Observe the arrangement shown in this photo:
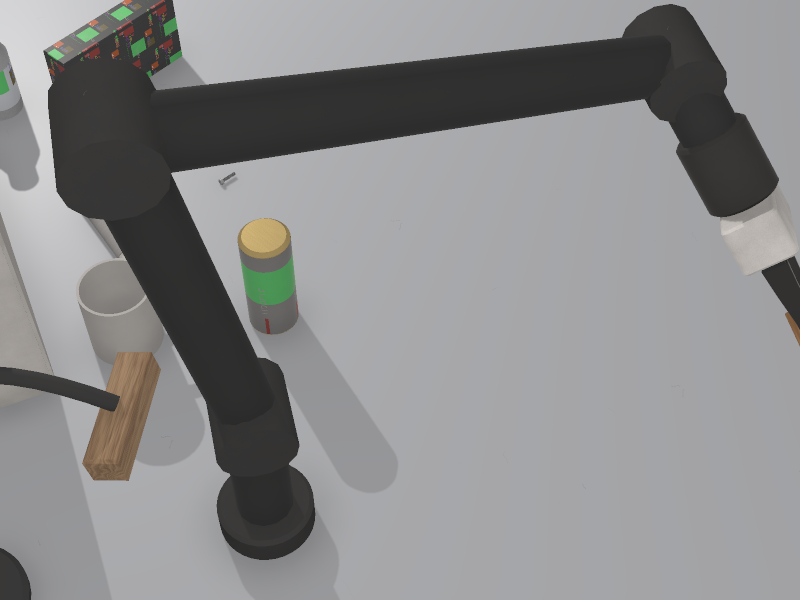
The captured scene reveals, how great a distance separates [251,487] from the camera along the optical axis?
111.2cm

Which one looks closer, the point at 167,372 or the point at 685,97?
the point at 685,97

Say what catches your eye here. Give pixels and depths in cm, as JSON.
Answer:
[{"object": "can", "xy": [268, 275], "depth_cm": 126.3}]

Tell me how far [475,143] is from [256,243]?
0.385m

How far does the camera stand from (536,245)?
1.424 m

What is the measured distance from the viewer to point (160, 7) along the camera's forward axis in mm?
1543

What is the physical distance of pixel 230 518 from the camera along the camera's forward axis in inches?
46.07

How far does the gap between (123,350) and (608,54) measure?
588 mm

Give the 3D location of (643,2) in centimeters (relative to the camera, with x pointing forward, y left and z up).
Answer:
(169.0, -32.6, 39.9)

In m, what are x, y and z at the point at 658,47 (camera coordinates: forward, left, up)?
(1.054, -0.216, 0.211)

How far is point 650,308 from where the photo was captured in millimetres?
1368

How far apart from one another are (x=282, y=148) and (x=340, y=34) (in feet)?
2.737

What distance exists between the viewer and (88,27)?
151.1 cm

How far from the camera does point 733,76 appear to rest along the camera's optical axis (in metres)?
1.599

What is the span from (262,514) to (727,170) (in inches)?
20.26

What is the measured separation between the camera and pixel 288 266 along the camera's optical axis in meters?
1.273

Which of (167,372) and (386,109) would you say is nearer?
(386,109)

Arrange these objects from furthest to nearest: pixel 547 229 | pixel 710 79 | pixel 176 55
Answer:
pixel 176 55, pixel 547 229, pixel 710 79
